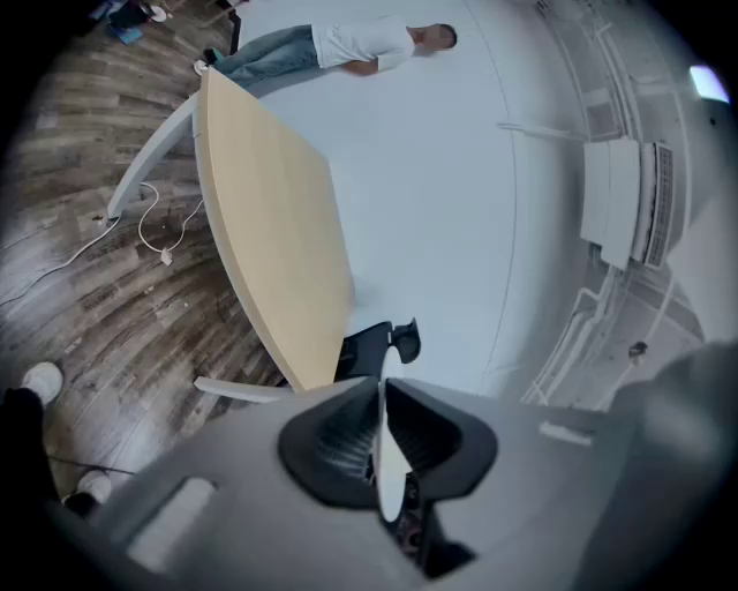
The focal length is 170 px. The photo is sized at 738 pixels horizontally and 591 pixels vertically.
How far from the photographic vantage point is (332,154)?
3.148 ft

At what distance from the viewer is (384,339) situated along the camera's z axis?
1.191 metres

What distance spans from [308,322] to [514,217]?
1.683 meters

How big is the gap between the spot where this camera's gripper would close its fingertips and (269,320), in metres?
0.362

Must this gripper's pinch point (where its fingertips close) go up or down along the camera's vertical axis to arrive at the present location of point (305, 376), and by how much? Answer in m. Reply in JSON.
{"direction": "down", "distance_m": 0.196}

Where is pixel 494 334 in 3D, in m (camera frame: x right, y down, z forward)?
(1.372, 0.445, 1.715)

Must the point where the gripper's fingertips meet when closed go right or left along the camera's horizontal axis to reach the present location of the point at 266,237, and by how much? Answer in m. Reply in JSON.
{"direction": "left", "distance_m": 0.276}

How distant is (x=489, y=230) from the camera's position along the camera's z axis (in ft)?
3.946

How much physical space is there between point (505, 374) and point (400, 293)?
2.253 metres

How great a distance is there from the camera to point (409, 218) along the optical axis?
1174 mm

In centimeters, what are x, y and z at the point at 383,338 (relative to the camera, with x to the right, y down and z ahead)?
(7.6, 31.3, 121.4)

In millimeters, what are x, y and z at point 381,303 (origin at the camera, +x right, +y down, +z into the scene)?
(73, 71, 1505)

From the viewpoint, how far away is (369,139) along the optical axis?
919mm

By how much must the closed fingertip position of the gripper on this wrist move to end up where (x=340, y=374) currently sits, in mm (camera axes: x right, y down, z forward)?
(-230, 501, 1028)

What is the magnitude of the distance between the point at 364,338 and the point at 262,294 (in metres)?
1.050

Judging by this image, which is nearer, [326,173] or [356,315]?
[326,173]

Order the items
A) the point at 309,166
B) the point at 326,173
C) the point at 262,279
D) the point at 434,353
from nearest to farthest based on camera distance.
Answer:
the point at 262,279, the point at 309,166, the point at 326,173, the point at 434,353

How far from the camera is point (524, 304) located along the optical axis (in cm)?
153.8

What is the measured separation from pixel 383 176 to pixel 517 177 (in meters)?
1.085

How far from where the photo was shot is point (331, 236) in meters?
0.936

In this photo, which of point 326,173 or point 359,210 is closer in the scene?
point 326,173

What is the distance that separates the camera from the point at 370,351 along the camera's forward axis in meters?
1.181

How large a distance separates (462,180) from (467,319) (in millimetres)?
1242

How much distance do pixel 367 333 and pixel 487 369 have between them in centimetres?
188.5

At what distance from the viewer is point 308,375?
50.3 centimetres

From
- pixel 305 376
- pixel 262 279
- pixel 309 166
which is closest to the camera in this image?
pixel 262 279

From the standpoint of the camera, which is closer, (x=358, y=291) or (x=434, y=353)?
(x=358, y=291)
